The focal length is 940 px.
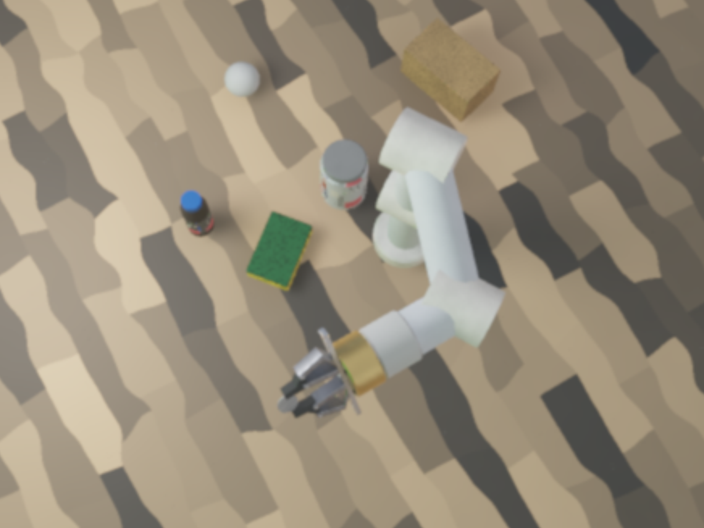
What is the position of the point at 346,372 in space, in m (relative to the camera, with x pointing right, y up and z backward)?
(-0.007, -0.120, -1.052)

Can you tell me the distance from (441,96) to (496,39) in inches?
6.30

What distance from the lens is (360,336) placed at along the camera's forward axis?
106.5cm

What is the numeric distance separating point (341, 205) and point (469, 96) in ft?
0.863

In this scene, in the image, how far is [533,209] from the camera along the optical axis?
150.5cm

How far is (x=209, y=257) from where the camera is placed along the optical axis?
4.826 ft

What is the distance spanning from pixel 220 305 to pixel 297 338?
130 millimetres

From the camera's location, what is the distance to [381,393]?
1.420 m

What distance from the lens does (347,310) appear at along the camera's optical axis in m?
1.453

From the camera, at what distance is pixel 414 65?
4.955 feet

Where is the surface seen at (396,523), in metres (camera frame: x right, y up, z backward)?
(0.063, -0.372, -1.369)

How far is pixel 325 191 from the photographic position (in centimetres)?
145.0

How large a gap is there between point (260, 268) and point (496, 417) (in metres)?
0.416

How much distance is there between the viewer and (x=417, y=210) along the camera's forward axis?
1099mm

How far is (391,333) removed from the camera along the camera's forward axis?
106.3 cm

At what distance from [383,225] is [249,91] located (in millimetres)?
313

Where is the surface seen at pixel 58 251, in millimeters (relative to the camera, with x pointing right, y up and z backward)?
(-462, 20, -1468)
